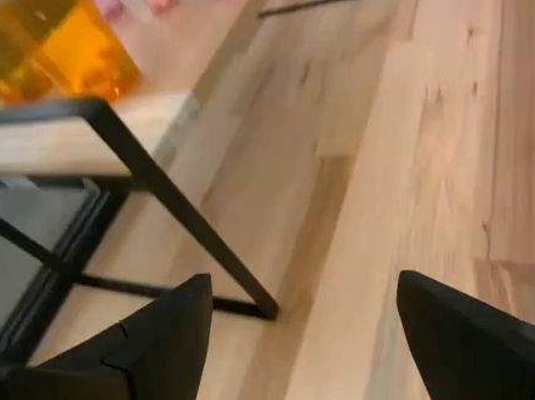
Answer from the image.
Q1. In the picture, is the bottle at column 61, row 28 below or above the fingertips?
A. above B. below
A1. A

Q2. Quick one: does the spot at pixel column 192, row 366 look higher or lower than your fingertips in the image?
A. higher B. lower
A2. B

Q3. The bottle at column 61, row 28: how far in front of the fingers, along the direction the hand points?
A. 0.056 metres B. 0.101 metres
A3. B

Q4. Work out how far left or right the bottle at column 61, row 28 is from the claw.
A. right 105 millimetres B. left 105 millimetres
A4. B

